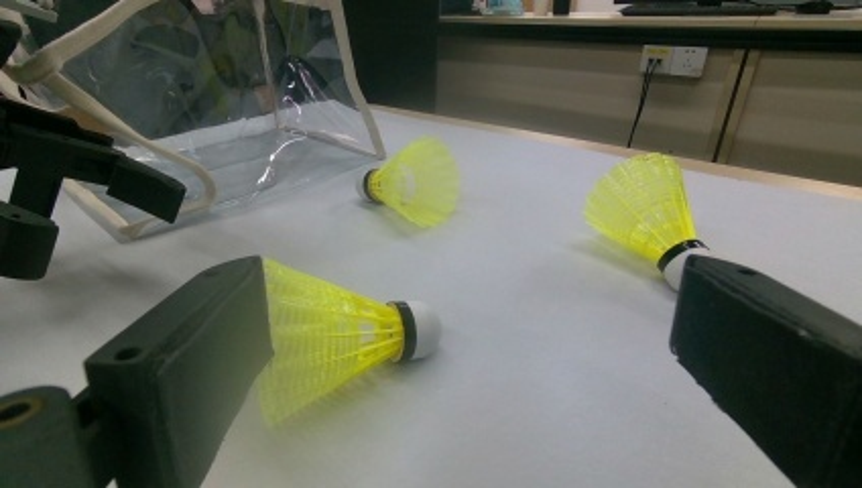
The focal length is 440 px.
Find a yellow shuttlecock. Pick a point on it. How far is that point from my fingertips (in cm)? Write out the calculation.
Where the fingertips would meet: pixel (465, 277), depth ≈ 11.2 cm
Yellow shuttlecock: pixel (635, 210), depth ≈ 25.9 cm
Ahead = object depth - fingertip depth = 25.9 - 11.2 = 14.7 cm
Right of the fingertips ≈ 11.2 cm
Down from the fingertips ≈ -2.9 cm
Total distance = sqrt(ahead^2 + right^2 + down^2) = sqrt(14.7^2 + 11.2^2 + (-2.9)^2) = 18.7 cm
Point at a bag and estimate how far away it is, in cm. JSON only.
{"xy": [210, 80], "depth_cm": 35.3}
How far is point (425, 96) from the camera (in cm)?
134.8
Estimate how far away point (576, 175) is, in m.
0.402
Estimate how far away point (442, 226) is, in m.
0.321
